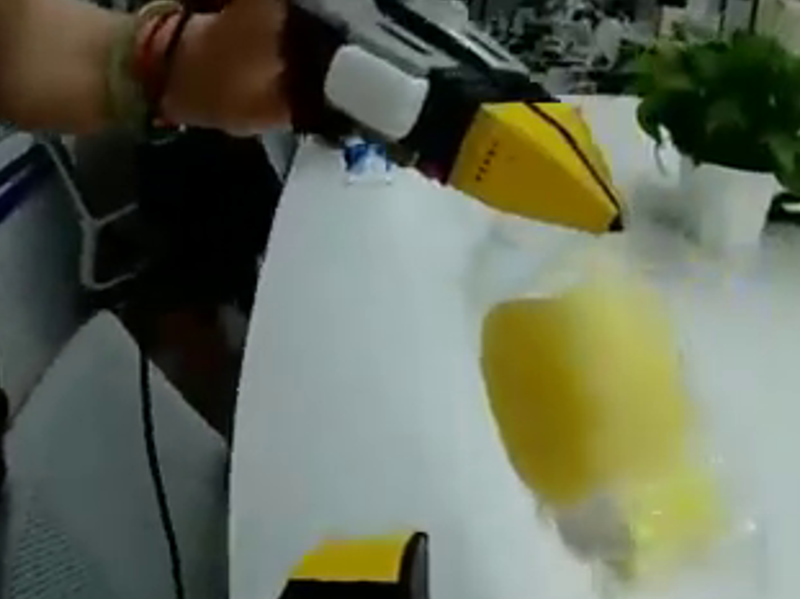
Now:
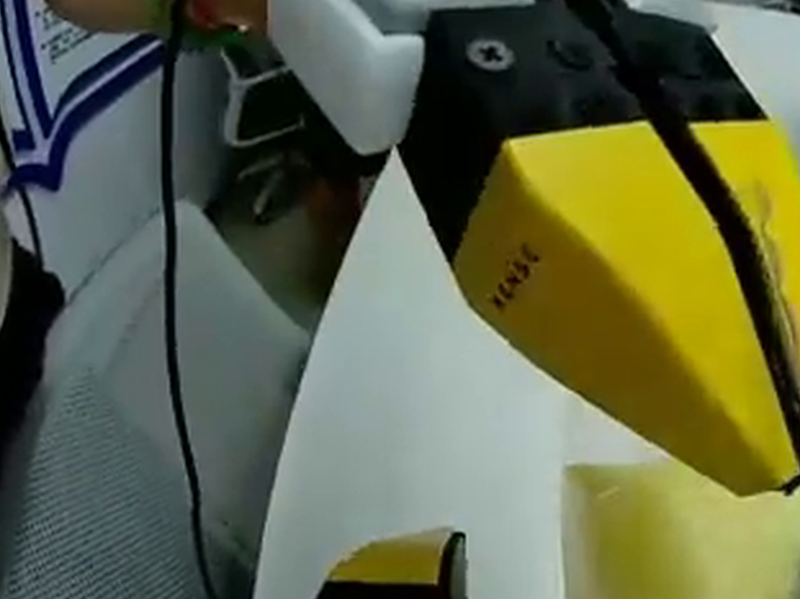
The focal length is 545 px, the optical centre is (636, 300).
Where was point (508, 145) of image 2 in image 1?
moved
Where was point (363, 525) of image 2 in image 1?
hidden
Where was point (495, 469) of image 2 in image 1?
[422, 517]
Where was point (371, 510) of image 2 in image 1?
hidden
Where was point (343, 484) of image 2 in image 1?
[292, 558]
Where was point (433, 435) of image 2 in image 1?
[361, 502]
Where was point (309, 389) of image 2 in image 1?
[239, 484]
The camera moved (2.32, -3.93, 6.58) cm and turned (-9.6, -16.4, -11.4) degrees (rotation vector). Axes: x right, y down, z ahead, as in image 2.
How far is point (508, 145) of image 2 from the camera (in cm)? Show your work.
In image 1: it moved, so can't triangulate
Depth: about 5.3 cm
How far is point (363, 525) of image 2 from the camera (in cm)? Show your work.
In image 1: hidden, so can't triangulate
Depth: about 28.8 cm
